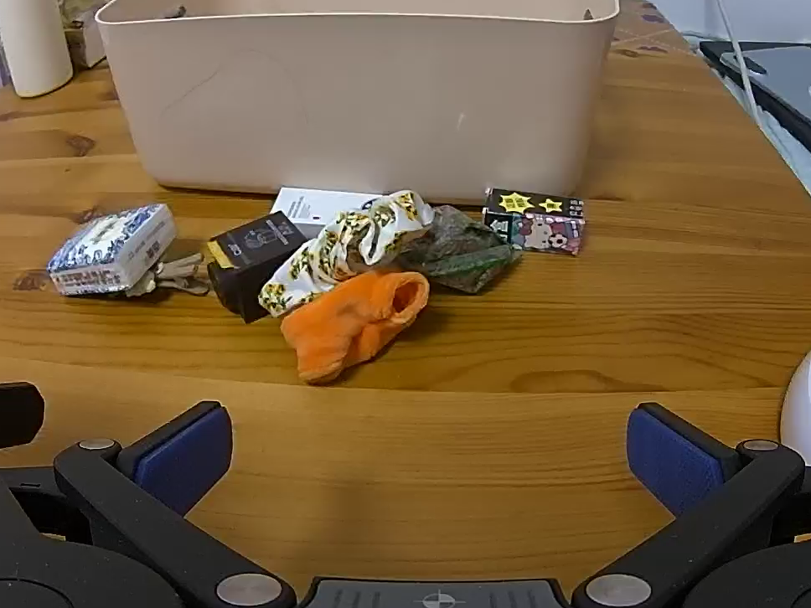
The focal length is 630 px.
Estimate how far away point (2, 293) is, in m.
0.30
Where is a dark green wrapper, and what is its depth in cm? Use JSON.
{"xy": [463, 249], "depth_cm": 29.1}
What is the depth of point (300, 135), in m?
0.32
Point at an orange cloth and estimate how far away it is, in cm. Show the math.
Position in the image: (359, 322)
Opposite edges: (294, 353), (428, 284)
Apparent span = sqrt((428 - 294)^2 + (353 - 284)^2) = 151 px
True span ≈ 6.2 cm
Distance from the camera = focal length * true span / apparent span = 630 * 6.2 / 151 = 25.9 cm
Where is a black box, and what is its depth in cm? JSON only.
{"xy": [258, 258], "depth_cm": 27.5}
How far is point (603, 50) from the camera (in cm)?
29.2
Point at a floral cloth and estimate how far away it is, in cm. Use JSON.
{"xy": [359, 245], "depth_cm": 25.4}
